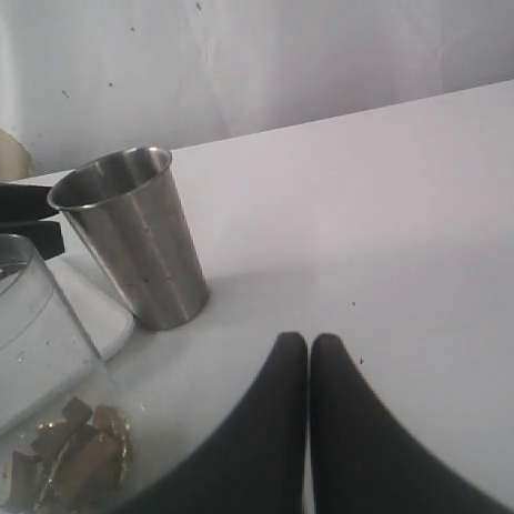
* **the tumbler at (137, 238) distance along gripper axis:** 28.0 cm.
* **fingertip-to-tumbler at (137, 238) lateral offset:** 11.9 cm to the left.
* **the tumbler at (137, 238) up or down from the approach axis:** Down.
